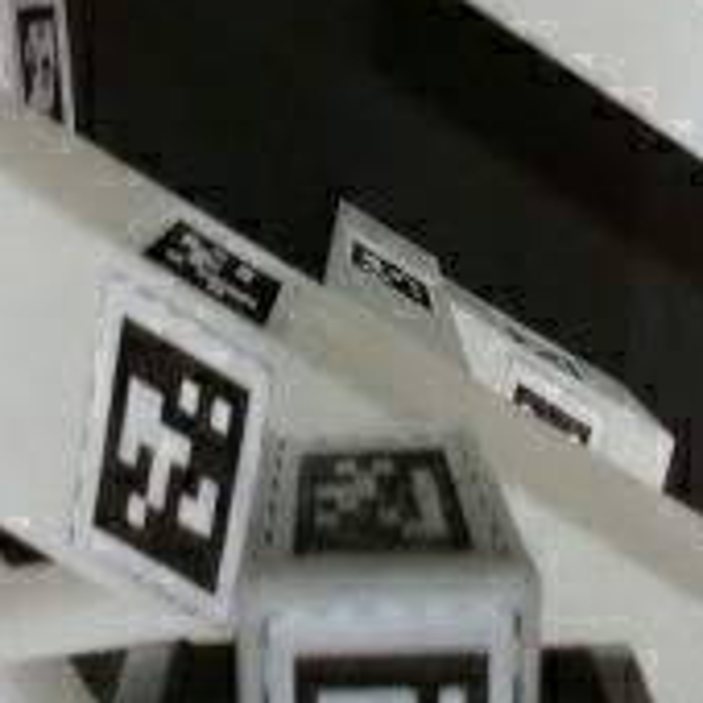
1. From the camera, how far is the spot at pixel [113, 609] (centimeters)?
10.8 cm
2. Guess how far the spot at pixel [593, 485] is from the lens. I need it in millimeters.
114 mm
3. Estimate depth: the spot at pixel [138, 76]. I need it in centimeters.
18.7 cm
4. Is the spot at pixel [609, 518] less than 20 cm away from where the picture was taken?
yep
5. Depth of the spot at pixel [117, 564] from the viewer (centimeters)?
10.4 cm
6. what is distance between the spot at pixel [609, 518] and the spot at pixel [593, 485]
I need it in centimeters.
0.5 cm
